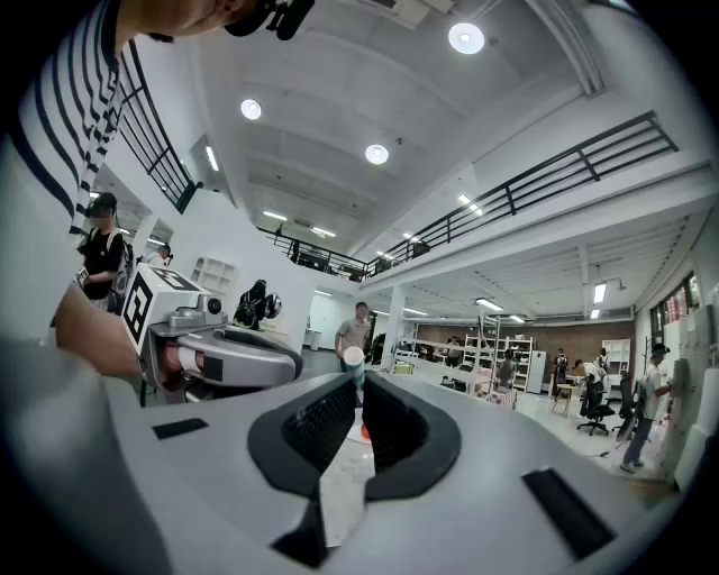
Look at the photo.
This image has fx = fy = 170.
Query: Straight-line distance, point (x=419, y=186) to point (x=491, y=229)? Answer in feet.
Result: 9.2 feet
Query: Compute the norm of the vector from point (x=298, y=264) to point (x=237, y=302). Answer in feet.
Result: 8.8 feet
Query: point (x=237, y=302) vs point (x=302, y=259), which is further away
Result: point (x=302, y=259)
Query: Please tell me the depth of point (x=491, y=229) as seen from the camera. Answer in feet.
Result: 6.1 feet
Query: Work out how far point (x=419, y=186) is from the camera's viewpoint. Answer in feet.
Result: 12.8 feet
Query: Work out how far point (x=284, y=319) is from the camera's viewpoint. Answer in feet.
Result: 11.7 feet
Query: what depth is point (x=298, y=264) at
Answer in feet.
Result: 18.1 feet
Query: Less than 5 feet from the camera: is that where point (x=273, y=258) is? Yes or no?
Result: no
